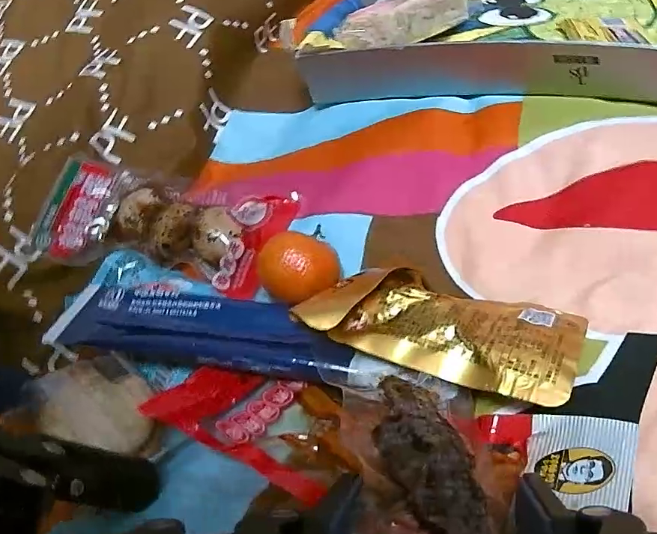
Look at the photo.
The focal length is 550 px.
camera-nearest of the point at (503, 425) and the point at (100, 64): the point at (503, 425)
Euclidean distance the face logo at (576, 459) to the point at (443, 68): 21.8 centimetres
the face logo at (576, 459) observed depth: 15.3 centimetres
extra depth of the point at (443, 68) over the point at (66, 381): 9.5 centimetres
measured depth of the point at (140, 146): 32.7 centimetres
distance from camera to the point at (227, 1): 37.9 centimetres
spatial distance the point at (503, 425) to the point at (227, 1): 35.5 centimetres
